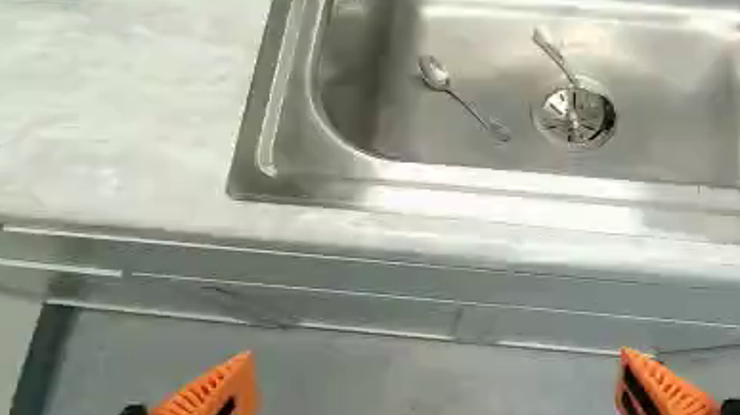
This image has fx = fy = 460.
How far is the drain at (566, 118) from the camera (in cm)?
58.0
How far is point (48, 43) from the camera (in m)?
0.391
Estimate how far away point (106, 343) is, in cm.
106.6
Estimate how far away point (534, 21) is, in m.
0.610
